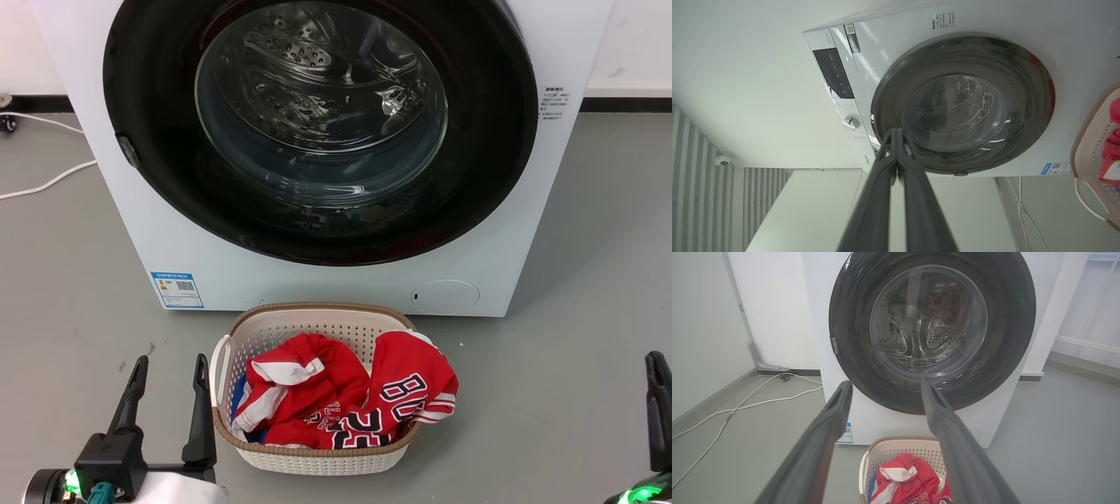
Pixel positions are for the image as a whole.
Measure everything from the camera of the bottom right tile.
Operator: Work out how far the point at x=791, y=438 is from the camera's viewpoint. No need to be exact.
Robot: ~73 cm
Operator: What depth does the camera see the door near x=846, y=322 at? No need to be exact.
Robot: ~42 cm
Operator: Estimate the distance between the camera and the point at x=970, y=418. No need to be exact.
Robot: ~59 cm
Operator: Does the point at x=1047, y=272 lie farther from the camera than the point at x=791, y=434? (yes/no)
Robot: no
Operator: What's the camera's distance to the point at x=913, y=379? No need to be exact.
Robot: ~53 cm
Operator: Which has more distance from the camera: the point at x=793, y=394 or the point at x=1023, y=379?
Robot: the point at x=1023, y=379
